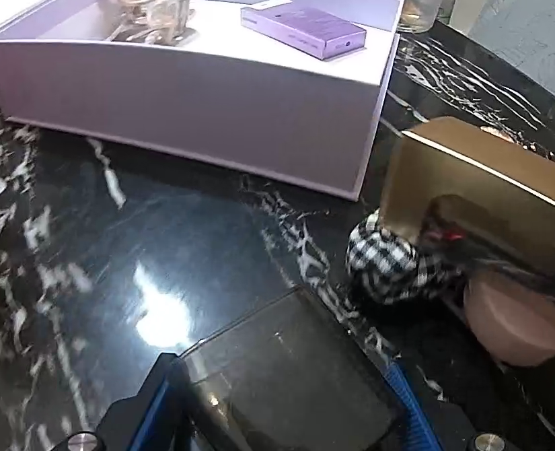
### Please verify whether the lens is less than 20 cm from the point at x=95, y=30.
no

